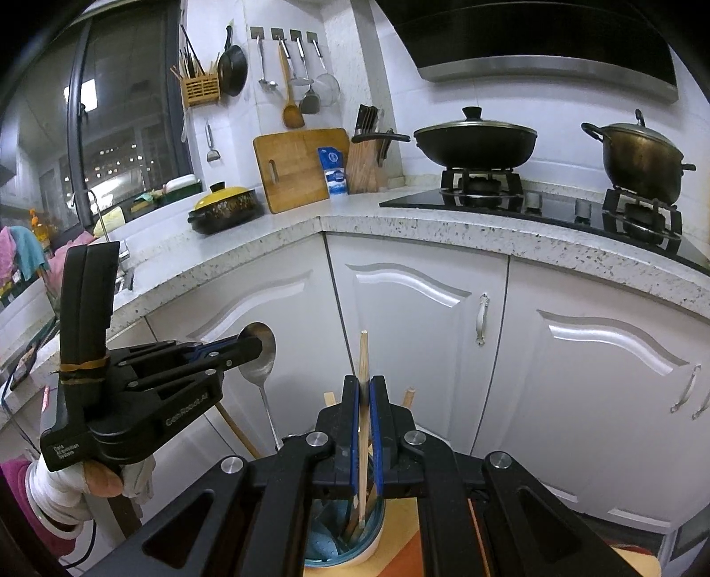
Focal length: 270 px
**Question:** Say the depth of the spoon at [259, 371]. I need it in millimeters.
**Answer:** 219 millimeters

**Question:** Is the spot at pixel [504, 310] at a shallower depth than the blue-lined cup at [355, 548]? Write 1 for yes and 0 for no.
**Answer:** 0

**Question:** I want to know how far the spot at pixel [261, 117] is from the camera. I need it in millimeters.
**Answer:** 707 millimeters

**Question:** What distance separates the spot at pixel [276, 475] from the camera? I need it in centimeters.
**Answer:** 6.4 centimeters

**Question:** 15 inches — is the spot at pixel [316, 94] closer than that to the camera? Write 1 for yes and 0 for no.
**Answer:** 0

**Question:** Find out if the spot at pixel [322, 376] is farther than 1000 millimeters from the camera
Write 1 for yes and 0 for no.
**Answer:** 0

